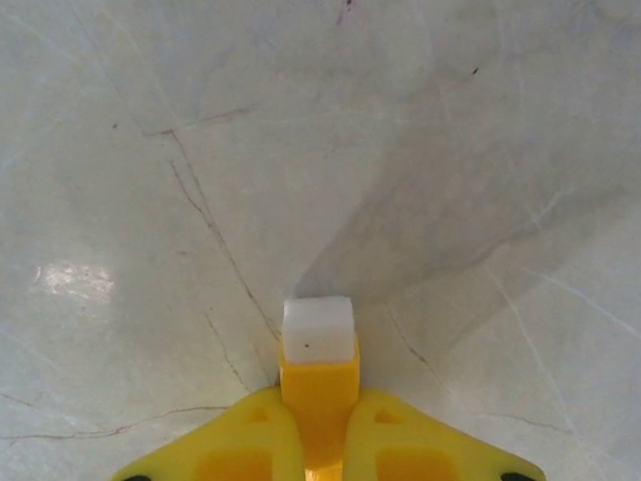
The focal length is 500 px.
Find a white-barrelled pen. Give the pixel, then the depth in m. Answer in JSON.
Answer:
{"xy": [319, 373], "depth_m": 0.081}

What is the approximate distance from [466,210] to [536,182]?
0.012 meters

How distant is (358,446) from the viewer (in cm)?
7.0

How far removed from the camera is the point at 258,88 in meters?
0.068

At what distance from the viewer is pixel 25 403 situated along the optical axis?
0.086 meters

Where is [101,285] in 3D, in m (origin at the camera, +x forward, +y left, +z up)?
(0.078, 0.035, -0.007)

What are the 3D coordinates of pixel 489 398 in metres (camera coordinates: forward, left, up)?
(0.103, -0.035, -0.033)

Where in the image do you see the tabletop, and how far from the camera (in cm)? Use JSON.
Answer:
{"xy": [113, 119], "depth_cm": 6.7}

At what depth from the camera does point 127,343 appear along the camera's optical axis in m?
0.083

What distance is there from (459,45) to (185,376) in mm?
70

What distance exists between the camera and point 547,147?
0.256 feet

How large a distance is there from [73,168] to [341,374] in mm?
51

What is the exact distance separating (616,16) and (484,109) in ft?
0.073

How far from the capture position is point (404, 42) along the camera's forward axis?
2.66 inches

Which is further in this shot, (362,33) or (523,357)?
(523,357)

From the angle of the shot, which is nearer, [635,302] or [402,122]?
[402,122]

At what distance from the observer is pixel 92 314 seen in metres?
0.080

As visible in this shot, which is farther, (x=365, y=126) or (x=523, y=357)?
(x=523, y=357)

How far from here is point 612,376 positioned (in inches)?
4.14
